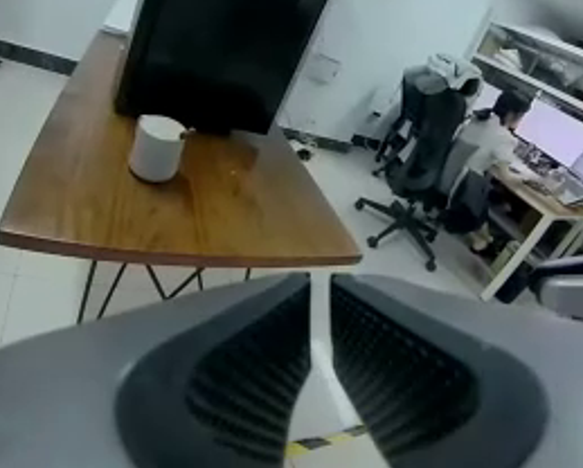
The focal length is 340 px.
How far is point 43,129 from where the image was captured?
0.52 meters

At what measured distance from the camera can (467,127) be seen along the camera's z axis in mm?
1754

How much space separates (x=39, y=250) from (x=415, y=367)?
48.0 cm

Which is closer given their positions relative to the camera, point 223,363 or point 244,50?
point 223,363

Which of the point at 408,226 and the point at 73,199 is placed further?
the point at 408,226

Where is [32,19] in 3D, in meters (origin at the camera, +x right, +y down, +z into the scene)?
(-1.740, -1.239, 1.608)

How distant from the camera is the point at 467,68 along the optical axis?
148.1 centimetres

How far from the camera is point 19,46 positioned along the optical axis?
5.629ft

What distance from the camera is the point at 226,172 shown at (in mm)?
705

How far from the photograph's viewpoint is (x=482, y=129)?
1765 mm

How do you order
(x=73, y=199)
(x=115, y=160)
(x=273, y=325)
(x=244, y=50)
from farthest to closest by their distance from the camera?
1. (x=244, y=50)
2. (x=115, y=160)
3. (x=73, y=199)
4. (x=273, y=325)

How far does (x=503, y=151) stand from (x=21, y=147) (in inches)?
102.54

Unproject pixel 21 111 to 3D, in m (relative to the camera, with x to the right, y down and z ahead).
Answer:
(-1.529, -0.566, 1.551)

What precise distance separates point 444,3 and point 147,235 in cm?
319.7

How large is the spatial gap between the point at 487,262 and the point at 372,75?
71.58 inches

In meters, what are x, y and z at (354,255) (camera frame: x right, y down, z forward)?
(0.122, 0.044, 0.679)

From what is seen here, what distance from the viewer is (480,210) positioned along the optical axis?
173.1 cm

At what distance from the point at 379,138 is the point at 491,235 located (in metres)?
1.39

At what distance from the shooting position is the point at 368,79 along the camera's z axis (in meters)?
2.65

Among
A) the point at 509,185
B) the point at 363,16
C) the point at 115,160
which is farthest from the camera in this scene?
the point at 363,16

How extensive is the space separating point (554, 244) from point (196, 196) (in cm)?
296.1

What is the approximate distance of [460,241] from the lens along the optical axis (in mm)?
2628

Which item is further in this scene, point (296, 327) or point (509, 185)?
point (509, 185)
